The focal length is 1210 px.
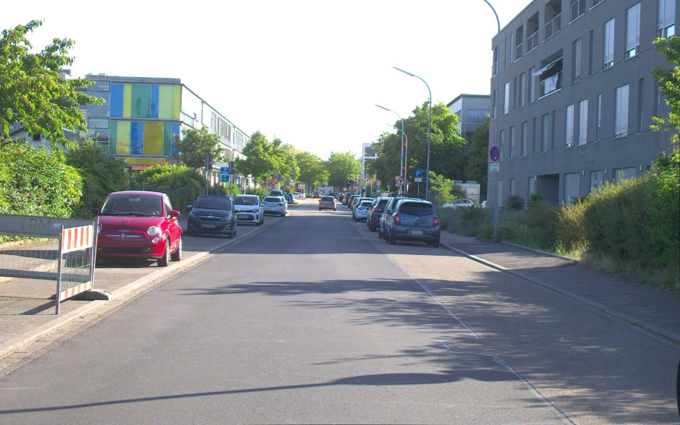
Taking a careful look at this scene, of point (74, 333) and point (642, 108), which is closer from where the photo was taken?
point (74, 333)

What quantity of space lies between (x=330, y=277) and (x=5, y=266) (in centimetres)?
571

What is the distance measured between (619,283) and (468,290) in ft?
12.1

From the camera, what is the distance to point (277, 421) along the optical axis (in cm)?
811

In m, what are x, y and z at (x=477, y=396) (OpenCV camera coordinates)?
(1.10, 1.47, 9.56)

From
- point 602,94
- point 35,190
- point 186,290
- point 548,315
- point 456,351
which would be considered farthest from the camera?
point 602,94

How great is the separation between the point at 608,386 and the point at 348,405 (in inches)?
104

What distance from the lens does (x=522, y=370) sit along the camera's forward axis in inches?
437

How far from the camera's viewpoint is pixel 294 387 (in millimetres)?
9609

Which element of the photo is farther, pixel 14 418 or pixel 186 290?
pixel 186 290

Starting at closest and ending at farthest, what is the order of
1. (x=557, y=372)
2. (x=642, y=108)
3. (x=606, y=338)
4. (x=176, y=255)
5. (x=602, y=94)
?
1. (x=557, y=372)
2. (x=606, y=338)
3. (x=176, y=255)
4. (x=642, y=108)
5. (x=602, y=94)

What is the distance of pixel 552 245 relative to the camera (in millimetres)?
37118

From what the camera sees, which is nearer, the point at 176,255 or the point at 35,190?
the point at 176,255

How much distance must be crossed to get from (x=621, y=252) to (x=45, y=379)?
17567 millimetres

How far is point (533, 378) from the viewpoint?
10482 millimetres

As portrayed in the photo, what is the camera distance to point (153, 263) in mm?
25137

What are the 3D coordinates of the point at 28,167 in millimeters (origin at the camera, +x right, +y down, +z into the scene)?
(-6818, -900, 26801)

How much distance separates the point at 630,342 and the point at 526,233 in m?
28.2

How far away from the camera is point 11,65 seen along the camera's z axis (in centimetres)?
2782

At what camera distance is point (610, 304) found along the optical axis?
1868cm

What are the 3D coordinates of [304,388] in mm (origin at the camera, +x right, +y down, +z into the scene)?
(-260, 1405, 9509)

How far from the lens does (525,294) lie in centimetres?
2024

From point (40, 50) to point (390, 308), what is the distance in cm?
1661
